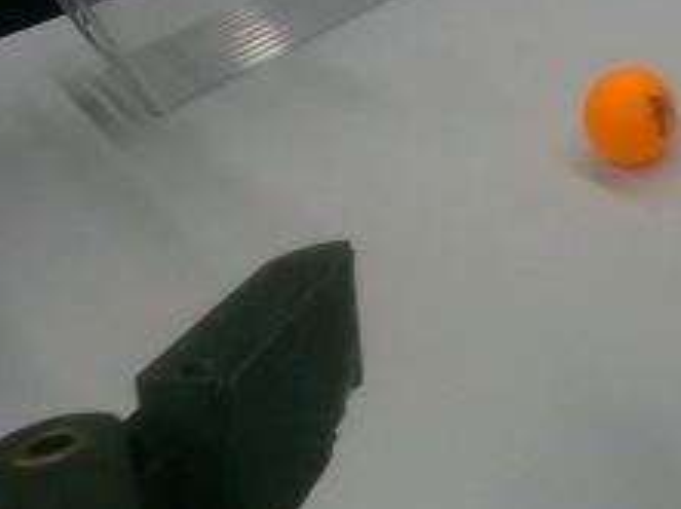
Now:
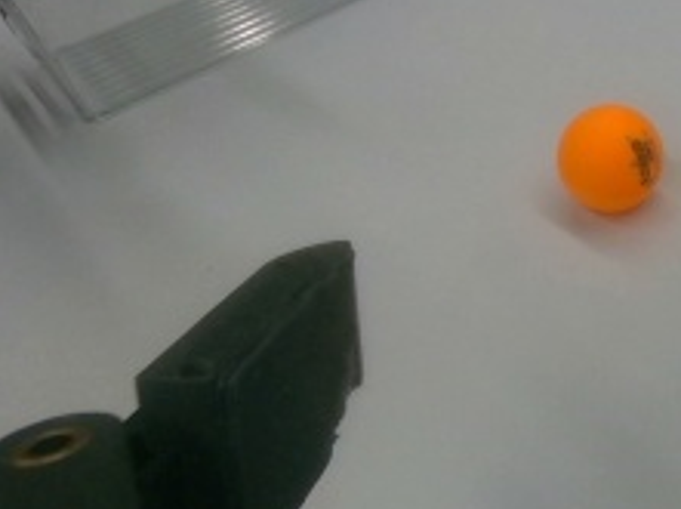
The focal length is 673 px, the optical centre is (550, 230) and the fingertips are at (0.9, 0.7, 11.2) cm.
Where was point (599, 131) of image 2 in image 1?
[620, 90]
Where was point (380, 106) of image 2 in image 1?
[418, 88]
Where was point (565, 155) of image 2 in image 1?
[590, 114]
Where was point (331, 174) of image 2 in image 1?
[377, 147]
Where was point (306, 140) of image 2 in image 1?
[354, 120]
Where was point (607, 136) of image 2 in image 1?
[627, 95]
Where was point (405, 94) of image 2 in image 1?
[439, 76]
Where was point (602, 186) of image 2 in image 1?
[623, 140]
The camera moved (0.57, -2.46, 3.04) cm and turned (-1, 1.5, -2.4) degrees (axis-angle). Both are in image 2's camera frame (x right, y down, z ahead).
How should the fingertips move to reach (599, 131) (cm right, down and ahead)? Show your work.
Same point in image 1: (620, 90)
Lens distortion: small
Without the rotation = (620, 90) rotated by (1, -1.5, 2.4) degrees = (609, 81)
Parallax in y = 81 - 131 = -50 px
Pixels from centre = 81 - 230 = -149 px
Depth = (focal length * move down - pixels from centre * move ahead) / parallax = (673 * (-2.46) - (-149) * 3.04) / (-50) = (-1655.58 - (-452.96)) / (-50) = -1202.62 / (-50) = 24.1 cm
Right of the camera = (x - centre x) * depth / focal length = (599 - 550) * 24.1 / 673 = 1.8 cm
Down from the camera = (y - centre y) * depth / focal length = (131 - 230) * 24.1 / 673 = -3.5 cm
Offset = (right, down, depth) - fingertips = (1.8, -3.5, 24.1) - (0.9, 0.7, 11.2) = (0.9, -4.2, 12.9) cm
Is that point where the fingertips would close? no
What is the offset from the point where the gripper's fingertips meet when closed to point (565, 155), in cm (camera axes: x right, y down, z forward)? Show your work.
Same point in image 1: (590, 114)
Lens distortion: small
Without the rotation = (590, 114) rotated by (1, -1.5, 2.4) degrees = (578, 103)
Parallax in y = 103 - 155 = -52 px
Pixels from centre = 103 - 230 = -127 px
Depth = (focal length * move down - pixels from centre * move ahead) / parallax = (673 * (-2.46) - (-127) * 3.04) / (-52) = (-1655.58 - (-386.08)) / (-52) = -1269.5 / (-52) = 24.4 cm
Right of the camera = (x - centre x) * depth / focal length = (565 - 550) * 24.4 / 673 = 0.5 cm
Down from the camera = (y - centre y) * depth / focal length = (155 - 230) * 24.4 / 673 = -2.7 cm
Offset = (right, down, depth) - fingertips = (0.5, -2.7, 24.4) - (0.9, 0.7, 11.2) = (-0.4, -3.4, 13.2) cm
Is that point where the fingertips would close? no
